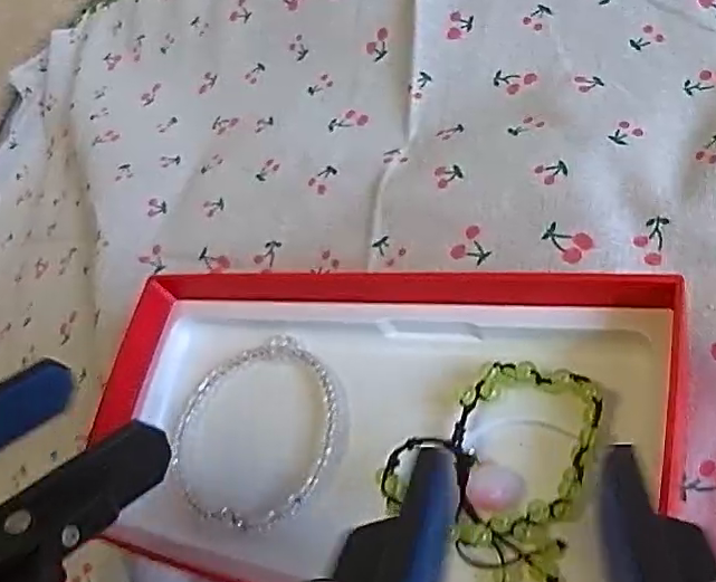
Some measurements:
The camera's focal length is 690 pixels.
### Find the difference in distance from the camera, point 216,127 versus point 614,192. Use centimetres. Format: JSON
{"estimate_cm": 12.8}

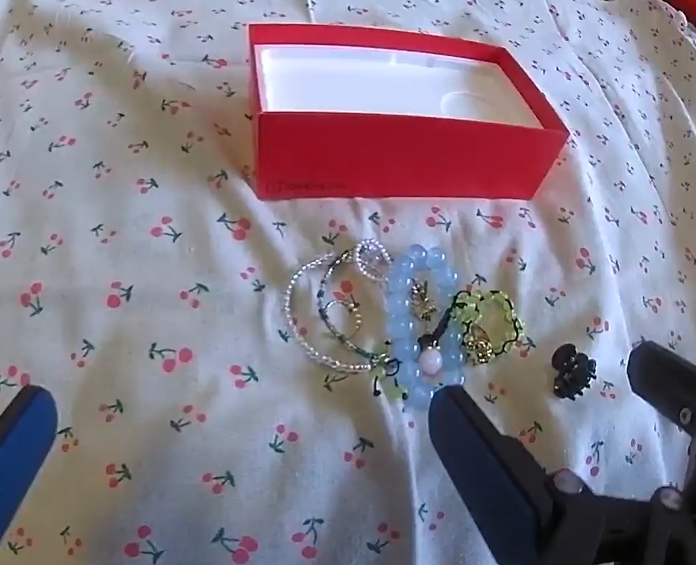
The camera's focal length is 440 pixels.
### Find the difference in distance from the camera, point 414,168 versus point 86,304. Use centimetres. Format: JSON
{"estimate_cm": 5.0}

